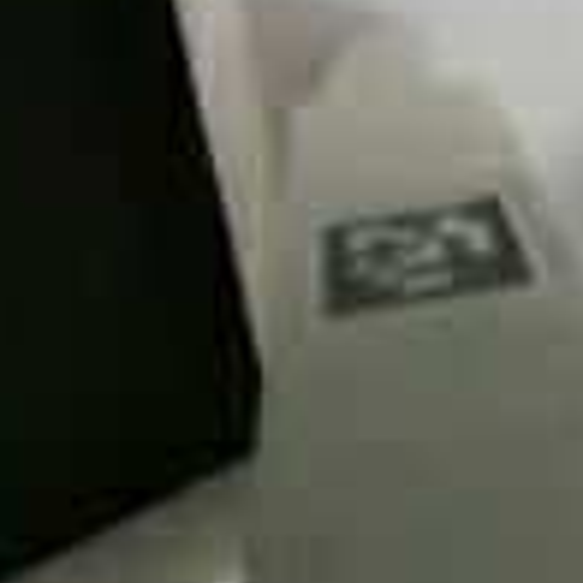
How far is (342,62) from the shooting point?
175mm

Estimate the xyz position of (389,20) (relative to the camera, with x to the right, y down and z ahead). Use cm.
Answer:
(1.8, -2.8, 17.5)

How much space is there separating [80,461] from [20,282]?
0.91 inches

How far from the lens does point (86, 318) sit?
0.19 m

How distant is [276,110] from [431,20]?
3.0 centimetres

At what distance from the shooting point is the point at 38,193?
18.7 centimetres

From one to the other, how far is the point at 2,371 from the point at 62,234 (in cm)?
2.1

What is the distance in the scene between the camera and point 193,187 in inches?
7.26

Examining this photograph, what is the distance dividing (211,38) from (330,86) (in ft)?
0.10

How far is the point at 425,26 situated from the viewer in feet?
0.57

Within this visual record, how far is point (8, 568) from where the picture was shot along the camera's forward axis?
0.20 meters

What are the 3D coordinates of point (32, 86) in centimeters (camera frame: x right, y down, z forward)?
(-4.7, -2.1, 18.3)

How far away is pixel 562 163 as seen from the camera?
0.18 metres

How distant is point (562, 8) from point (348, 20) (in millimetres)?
40

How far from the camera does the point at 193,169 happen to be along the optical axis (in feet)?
0.60

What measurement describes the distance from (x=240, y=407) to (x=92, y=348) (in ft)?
0.10

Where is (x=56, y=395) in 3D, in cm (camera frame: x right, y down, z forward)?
(-4.6, 1.2, 19.4)

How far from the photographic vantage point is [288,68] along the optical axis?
178mm
